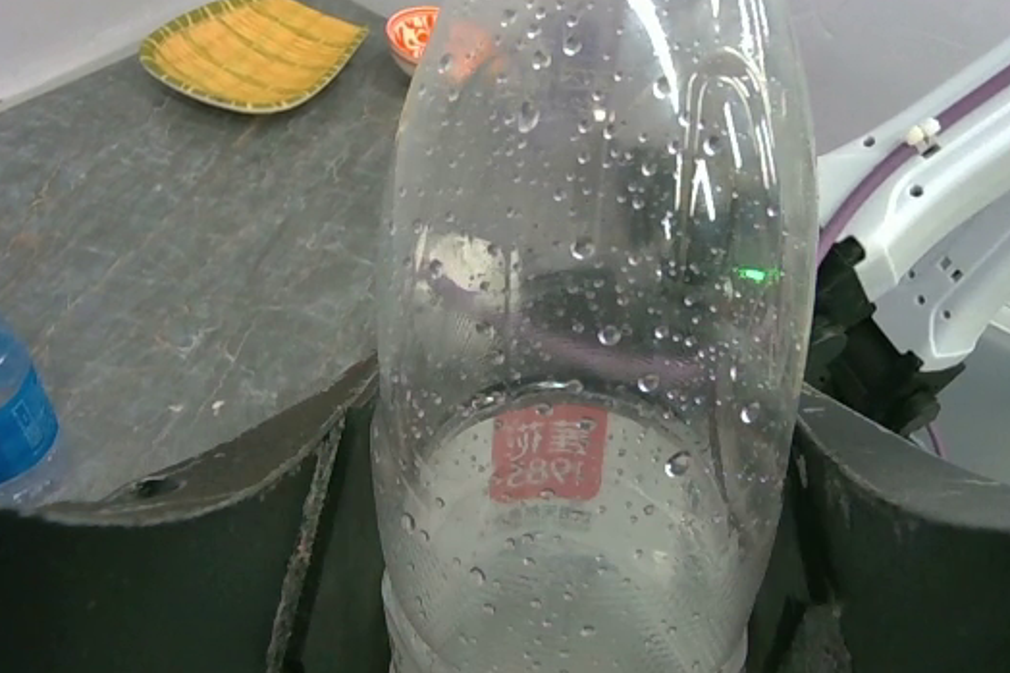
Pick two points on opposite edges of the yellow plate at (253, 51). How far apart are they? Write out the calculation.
Actual size: about 16.1 cm
Edge pixels: (179, 17), (325, 84)
Size in pixels = sqrt((325 - 179)^2 + (84 - 17)^2) = 161 px
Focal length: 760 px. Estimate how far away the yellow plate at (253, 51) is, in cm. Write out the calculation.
Depth = focal length * actual size / size in pixels = 760 * 16.1 / 161 = 76.0 cm
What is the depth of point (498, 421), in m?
0.077
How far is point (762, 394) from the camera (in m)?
0.085
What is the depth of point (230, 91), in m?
0.723
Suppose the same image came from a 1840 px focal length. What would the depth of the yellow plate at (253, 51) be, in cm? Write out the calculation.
Depth = focal length * actual size / size in pixels = 1840 * 16.1 / 161 = 184.0 cm
